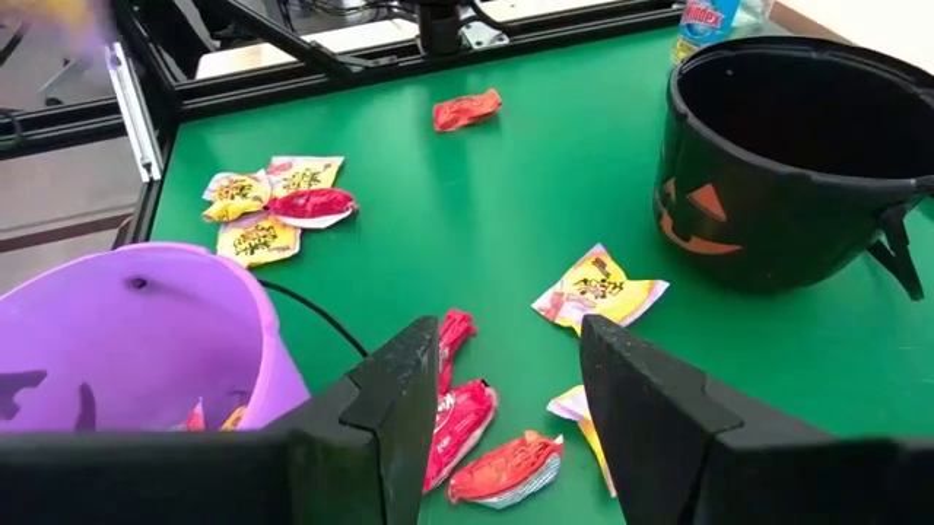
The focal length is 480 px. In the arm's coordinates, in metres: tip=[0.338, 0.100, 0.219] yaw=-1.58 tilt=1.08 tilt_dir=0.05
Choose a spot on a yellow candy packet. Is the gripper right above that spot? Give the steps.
Yellow candy packet: at (594, 290)
Going straight down, the gripper lands: below the image
Gap right in the image ≈ 0.066 m
Gap up in the image ≈ 0.163 m
Image right, in the arm's axes = (cos(yaw), sin(yaw)) = (cos(-1.58), sin(-1.58)) = (-0.009, -1.000)
Image up, in the arm's axes = (-sin(yaw), cos(yaw)) = (1.000, -0.009)
Move = gap right × image right + gap up × image up = 0.066 × (-0.009, -1.000) + 0.163 × (1.000, -0.009) = (0.162, -0.067) m
Target = tip + move = (0.338, 0.100) + (0.162, -0.067) = (0.500, 0.033) m
Distance to move = √(0.162² + (-0.067)²) = 0.175 m
Lined up (within 0.02 m)? 0.175 ≥ 0.02, so no
